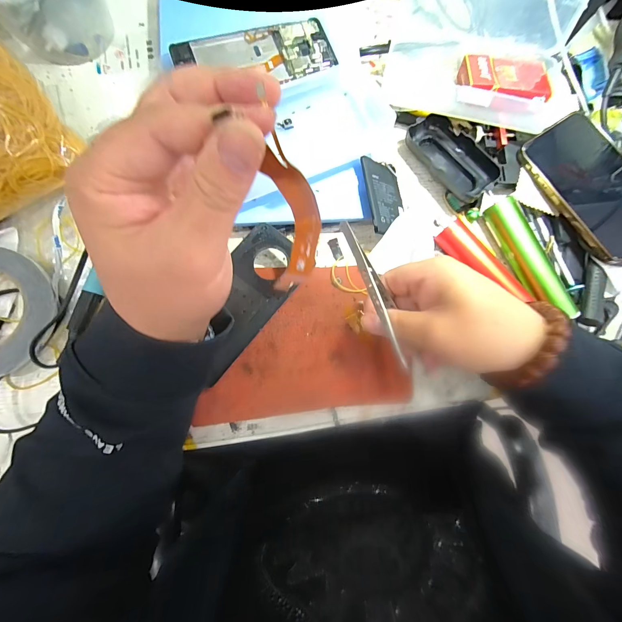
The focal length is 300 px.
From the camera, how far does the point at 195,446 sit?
0.30 meters

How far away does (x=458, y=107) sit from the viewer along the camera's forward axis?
339mm

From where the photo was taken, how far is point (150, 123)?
116mm

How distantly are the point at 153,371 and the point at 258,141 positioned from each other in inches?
6.38

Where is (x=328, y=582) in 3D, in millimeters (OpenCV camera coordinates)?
(12, 189, 209)

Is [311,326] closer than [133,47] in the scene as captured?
Yes

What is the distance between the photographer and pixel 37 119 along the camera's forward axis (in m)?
0.28

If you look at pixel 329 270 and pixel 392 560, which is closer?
pixel 392 560

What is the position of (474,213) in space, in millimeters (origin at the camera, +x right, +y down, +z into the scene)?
(188, -112, 337)

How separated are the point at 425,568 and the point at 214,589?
150 millimetres

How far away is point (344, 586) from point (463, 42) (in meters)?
0.56

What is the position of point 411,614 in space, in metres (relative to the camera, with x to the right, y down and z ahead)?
(0.066, 0.197, 0.194)

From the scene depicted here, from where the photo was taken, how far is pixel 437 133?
0.34 meters

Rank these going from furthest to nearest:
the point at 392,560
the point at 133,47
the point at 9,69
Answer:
the point at 133,47
the point at 9,69
the point at 392,560

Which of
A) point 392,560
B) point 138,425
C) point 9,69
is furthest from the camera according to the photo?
point 9,69

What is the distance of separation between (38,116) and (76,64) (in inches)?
4.97

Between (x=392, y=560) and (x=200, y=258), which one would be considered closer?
(x=200, y=258)

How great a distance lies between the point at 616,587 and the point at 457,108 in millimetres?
438

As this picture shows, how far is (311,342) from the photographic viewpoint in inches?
11.32

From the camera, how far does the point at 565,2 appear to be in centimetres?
31.4

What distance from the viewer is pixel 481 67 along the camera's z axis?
0.32 meters

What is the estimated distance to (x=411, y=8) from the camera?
369 millimetres

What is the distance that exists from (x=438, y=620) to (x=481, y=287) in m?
0.22
